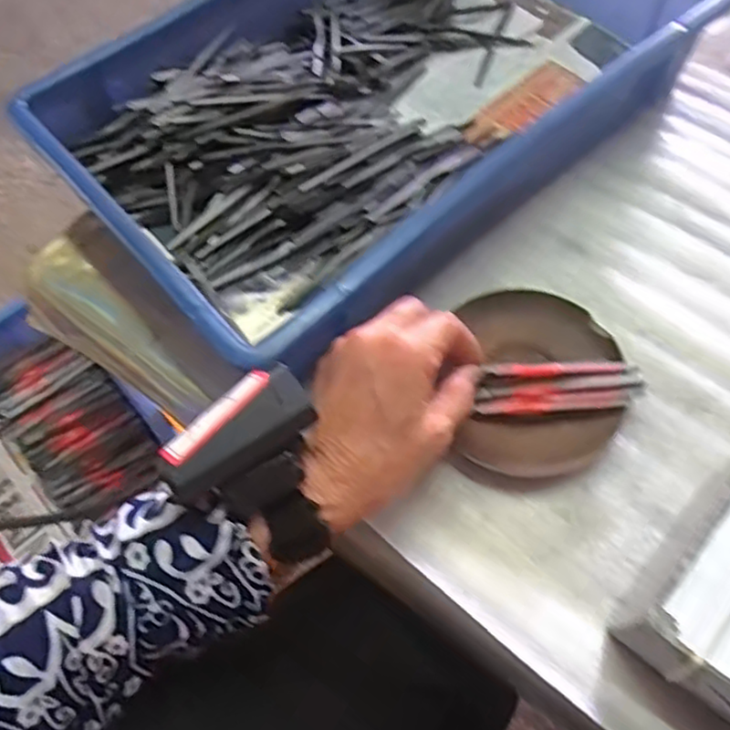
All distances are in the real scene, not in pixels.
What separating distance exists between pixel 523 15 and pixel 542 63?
6.4cm

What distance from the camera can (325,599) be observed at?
439 millimetres

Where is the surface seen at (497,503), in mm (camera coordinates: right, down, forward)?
(73, 76, 371)

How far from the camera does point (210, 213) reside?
45.3 centimetres

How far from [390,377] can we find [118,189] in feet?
0.908

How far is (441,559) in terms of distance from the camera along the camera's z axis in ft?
1.167

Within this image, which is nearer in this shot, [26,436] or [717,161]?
[717,161]

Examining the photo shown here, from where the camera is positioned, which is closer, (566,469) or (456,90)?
(566,469)

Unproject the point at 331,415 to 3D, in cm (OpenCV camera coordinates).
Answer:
(-1.6, 2.4, 32.3)

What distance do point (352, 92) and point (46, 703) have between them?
42.0 cm

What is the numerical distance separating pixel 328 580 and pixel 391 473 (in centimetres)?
16.0

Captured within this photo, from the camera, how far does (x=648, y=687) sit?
1.083ft

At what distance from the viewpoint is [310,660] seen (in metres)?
0.427

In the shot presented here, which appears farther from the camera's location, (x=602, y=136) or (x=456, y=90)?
(x=456, y=90)

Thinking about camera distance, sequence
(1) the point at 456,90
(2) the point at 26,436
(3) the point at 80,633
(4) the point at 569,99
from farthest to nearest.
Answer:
(2) the point at 26,436 > (1) the point at 456,90 > (4) the point at 569,99 > (3) the point at 80,633

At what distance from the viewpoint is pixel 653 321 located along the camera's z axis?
41.3 centimetres

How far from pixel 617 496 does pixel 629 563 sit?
3.5 cm

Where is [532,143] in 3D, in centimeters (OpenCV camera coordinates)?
(10.1, -13.4, 39.9)

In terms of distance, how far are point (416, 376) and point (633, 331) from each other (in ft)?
0.552

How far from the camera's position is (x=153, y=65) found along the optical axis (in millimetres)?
478

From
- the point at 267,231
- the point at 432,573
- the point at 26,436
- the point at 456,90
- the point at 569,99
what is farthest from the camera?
the point at 26,436

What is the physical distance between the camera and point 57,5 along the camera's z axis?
1.690 m

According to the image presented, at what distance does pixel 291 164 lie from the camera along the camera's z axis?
44.1 centimetres
